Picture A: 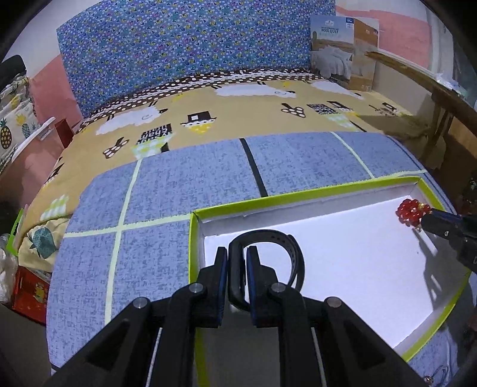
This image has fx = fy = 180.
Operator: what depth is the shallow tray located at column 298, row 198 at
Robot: 5.6in.
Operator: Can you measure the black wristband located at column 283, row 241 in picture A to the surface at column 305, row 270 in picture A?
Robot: 1.2in.
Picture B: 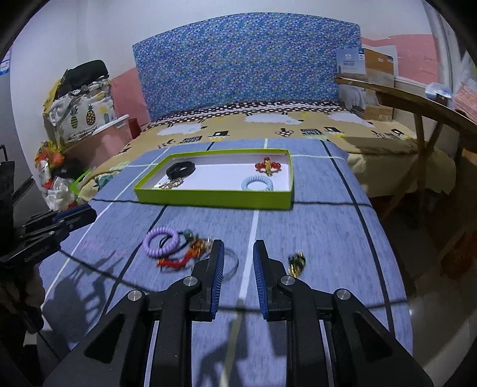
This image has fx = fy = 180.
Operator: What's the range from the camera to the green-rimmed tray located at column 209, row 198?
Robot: 10.8in.
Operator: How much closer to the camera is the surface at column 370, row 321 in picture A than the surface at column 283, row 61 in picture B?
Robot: 39.8in.
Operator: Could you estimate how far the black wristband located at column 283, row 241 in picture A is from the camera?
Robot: 5.6in.
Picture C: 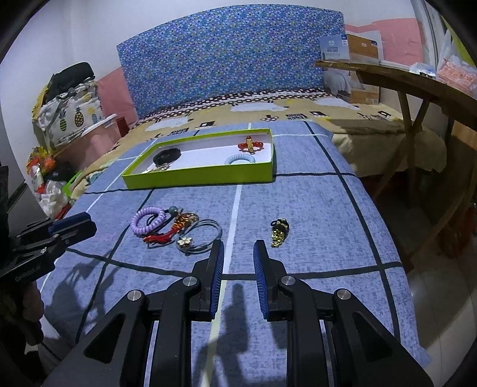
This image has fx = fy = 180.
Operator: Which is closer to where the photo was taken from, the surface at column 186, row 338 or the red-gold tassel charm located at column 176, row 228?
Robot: The surface at column 186, row 338.
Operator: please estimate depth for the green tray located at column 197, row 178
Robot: 11.0in.
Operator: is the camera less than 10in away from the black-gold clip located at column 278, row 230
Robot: Yes.
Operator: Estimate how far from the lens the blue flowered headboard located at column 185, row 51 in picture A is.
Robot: 31.0in.
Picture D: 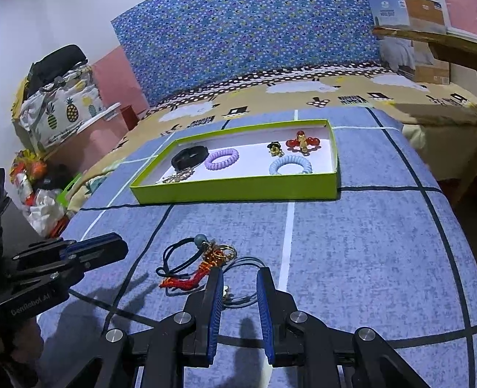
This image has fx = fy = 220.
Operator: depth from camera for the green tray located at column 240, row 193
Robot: 9.9in.
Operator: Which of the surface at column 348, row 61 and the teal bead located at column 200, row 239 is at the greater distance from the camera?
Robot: The surface at column 348, row 61.
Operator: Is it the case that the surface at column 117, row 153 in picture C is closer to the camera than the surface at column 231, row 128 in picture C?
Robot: No.
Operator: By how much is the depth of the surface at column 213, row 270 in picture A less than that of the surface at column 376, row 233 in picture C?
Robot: 2.8in.
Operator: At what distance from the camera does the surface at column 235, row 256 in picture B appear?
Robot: 8.2in.
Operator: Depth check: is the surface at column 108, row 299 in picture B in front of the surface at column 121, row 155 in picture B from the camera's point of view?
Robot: Yes.
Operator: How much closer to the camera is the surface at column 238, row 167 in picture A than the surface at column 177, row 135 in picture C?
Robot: 12.4in.
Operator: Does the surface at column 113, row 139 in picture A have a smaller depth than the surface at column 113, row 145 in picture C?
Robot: Yes.
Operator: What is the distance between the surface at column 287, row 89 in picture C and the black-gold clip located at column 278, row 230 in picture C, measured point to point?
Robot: 58.5in.
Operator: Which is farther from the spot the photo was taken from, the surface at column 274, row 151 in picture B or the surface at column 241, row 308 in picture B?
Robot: The surface at column 274, row 151 in picture B.
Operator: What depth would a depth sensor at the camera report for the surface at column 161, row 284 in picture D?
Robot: 7.3in.
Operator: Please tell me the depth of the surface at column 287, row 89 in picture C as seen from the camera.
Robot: 50.2in.
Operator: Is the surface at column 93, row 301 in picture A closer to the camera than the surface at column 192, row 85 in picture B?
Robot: Yes.
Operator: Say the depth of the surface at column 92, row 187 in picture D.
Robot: 28.4in.
